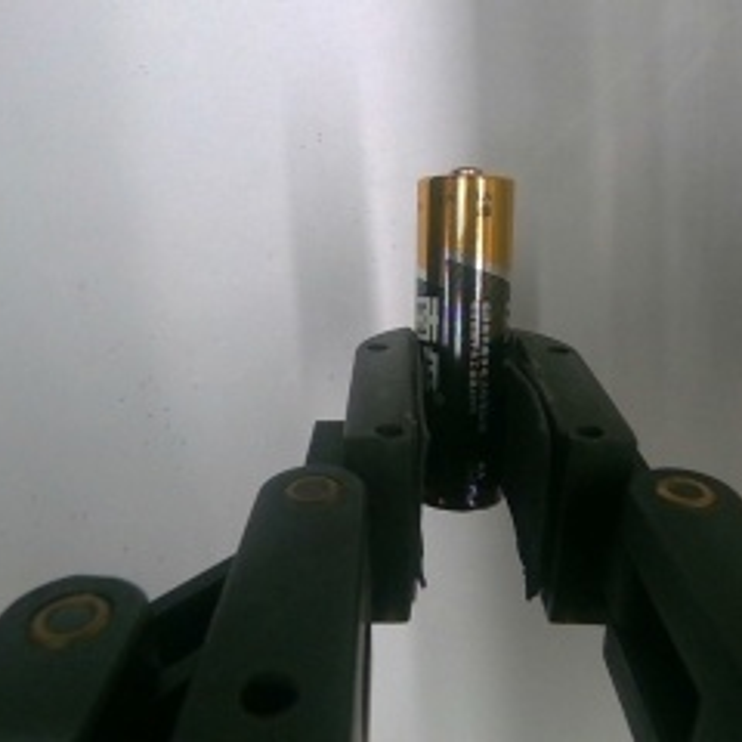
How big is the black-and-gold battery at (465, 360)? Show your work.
Actual size ≈ 4.5 cm
Edge pixels: (465, 168), (465, 508)
Size in the image = 508 - 168 = 340 px
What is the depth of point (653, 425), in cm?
15.6
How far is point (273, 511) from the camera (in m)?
0.068
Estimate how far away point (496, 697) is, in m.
0.168
